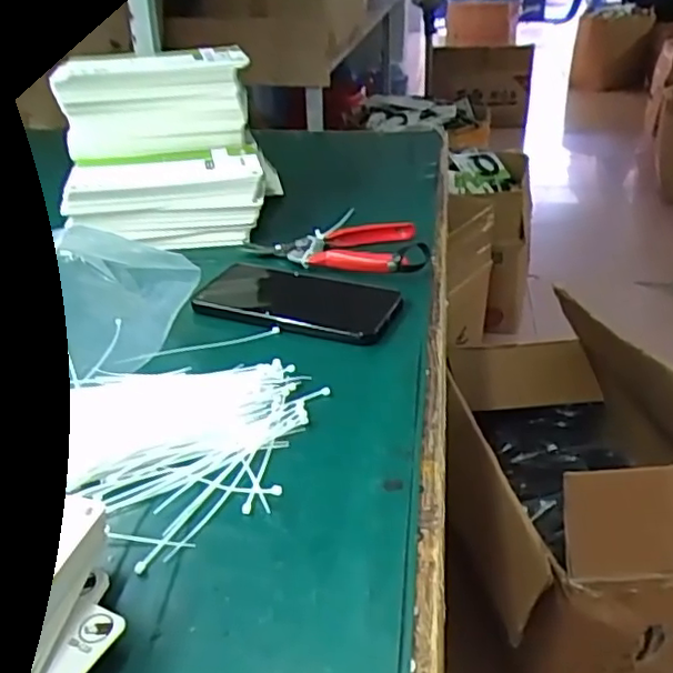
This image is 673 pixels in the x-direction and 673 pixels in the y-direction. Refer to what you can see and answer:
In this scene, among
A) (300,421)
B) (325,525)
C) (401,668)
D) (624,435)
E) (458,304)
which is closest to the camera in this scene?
(401,668)

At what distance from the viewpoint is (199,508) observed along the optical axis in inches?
14.01

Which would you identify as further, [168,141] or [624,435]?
[624,435]

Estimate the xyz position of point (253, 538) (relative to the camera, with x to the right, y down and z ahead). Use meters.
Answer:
(-0.041, 0.100, 0.337)

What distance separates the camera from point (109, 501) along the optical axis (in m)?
0.360

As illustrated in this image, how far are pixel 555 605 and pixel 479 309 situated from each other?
0.858 m

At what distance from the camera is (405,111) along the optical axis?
6.893ft

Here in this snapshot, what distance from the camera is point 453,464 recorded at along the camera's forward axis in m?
1.044

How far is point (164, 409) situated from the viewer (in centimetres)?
40.8

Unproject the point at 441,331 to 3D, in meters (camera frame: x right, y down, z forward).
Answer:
(0.078, -0.004, 0.505)

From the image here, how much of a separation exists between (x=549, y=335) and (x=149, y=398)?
175.4cm

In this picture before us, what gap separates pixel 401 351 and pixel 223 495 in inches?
6.71

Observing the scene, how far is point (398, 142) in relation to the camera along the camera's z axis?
38.55 inches

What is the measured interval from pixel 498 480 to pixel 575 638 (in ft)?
0.777

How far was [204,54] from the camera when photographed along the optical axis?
2.267ft

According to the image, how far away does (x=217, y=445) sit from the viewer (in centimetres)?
39.3

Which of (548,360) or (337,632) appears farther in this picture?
(548,360)

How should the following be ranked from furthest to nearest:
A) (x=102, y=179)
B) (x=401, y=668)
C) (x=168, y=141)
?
(x=168, y=141), (x=102, y=179), (x=401, y=668)

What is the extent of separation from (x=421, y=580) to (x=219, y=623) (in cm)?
9.3

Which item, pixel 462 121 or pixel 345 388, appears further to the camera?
pixel 462 121

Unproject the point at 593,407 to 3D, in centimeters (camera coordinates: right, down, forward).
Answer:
(51.1, 14.0, 134.4)

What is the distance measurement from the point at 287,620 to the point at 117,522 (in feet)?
0.360

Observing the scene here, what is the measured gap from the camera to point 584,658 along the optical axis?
3.049ft
